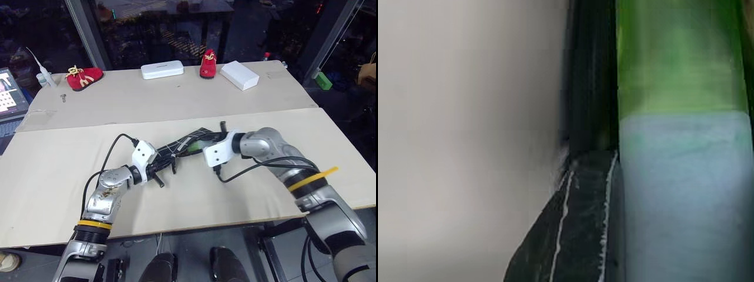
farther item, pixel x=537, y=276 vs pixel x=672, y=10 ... Pixel x=672, y=10
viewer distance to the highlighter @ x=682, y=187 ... 86 mm
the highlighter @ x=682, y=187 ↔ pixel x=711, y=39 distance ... 28 mm
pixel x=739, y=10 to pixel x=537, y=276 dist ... 63 mm
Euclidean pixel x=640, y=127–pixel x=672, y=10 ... 23 mm
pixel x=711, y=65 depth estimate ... 88 mm
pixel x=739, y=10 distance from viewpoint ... 92 mm
